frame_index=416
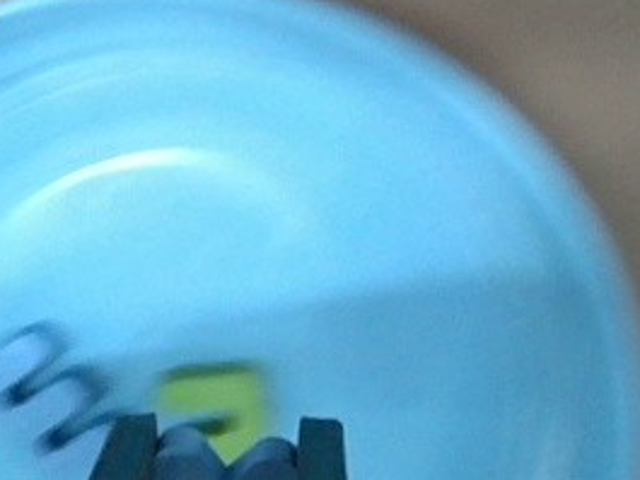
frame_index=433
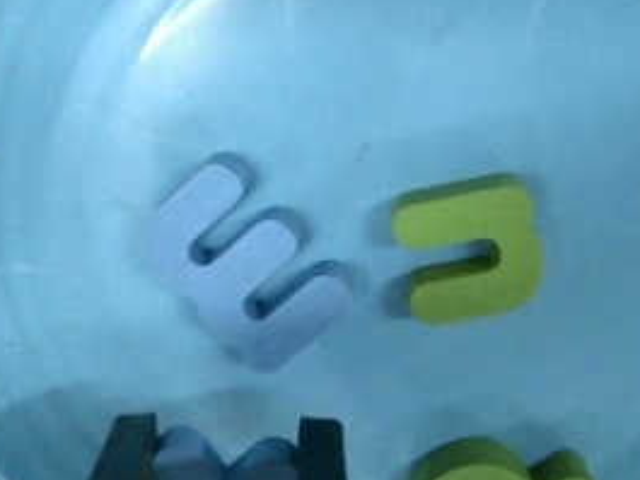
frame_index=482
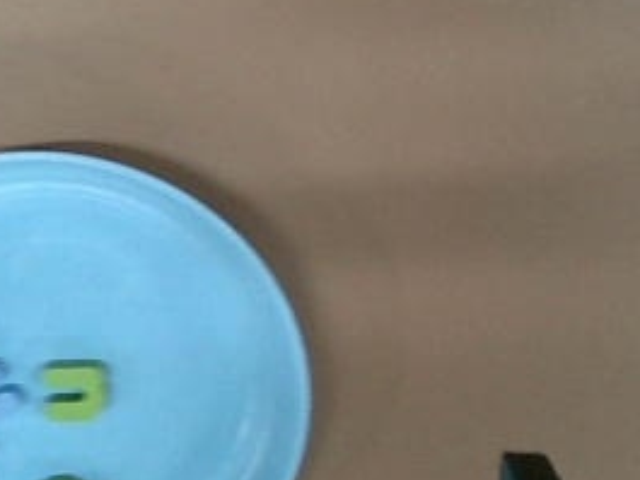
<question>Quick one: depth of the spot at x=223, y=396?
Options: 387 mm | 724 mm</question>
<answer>387 mm</answer>
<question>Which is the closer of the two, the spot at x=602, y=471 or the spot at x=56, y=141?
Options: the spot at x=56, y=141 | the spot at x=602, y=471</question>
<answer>the spot at x=56, y=141</answer>
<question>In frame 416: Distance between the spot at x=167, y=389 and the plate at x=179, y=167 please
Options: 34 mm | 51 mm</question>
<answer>51 mm</answer>
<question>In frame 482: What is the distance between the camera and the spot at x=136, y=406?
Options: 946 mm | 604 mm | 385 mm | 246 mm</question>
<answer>385 mm</answer>
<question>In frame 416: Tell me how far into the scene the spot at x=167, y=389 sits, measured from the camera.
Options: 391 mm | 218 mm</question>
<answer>218 mm</answer>
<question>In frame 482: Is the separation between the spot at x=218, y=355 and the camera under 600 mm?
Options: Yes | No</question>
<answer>Yes</answer>
